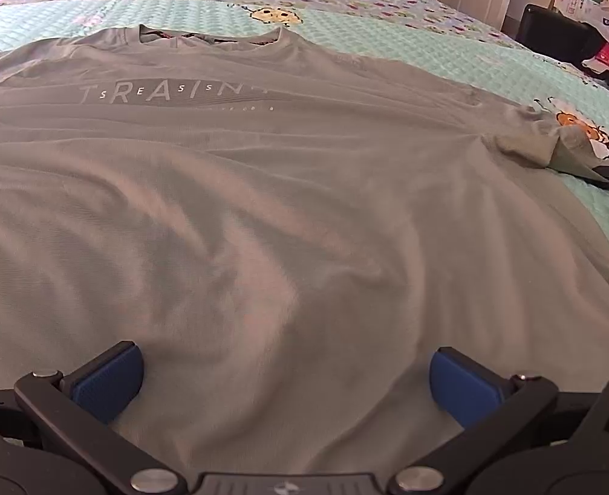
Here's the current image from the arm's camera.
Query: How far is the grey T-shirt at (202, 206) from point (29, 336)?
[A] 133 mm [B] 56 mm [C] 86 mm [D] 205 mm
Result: C
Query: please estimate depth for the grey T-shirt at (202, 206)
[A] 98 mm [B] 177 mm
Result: B
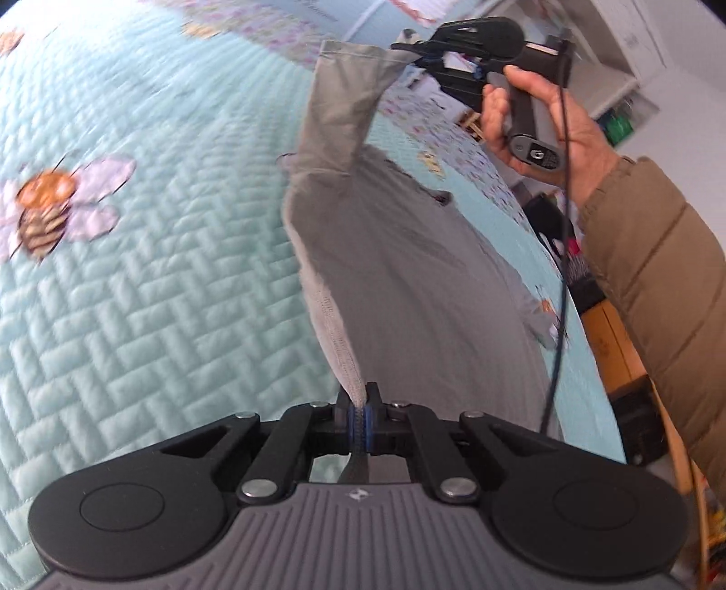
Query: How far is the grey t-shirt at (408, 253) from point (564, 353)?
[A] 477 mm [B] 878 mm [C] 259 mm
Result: A
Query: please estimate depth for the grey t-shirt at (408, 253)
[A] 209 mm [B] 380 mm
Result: B
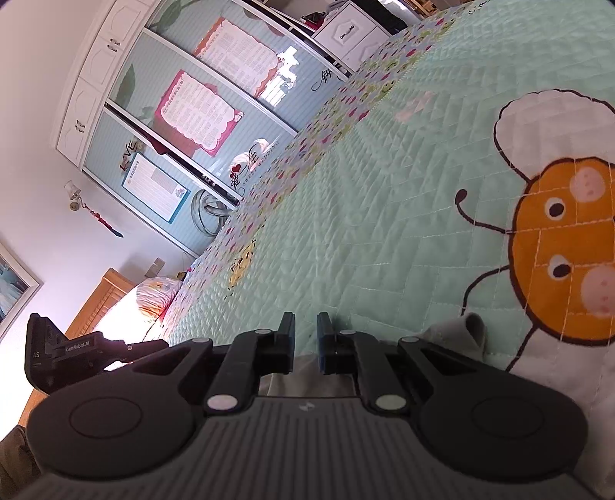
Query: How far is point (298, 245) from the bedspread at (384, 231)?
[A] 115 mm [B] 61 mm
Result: A
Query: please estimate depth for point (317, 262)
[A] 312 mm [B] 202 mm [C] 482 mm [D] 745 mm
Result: B
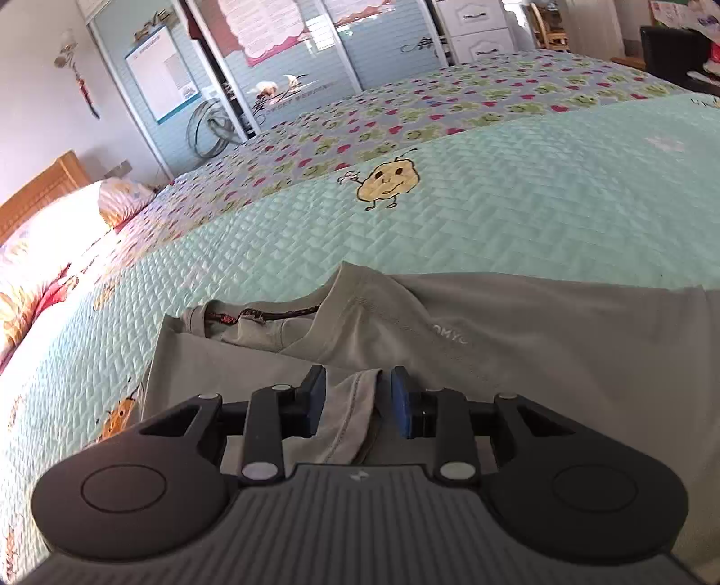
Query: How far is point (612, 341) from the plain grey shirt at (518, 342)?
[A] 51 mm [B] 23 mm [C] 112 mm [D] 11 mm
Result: A
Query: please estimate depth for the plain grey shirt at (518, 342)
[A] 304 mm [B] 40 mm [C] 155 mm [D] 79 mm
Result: C
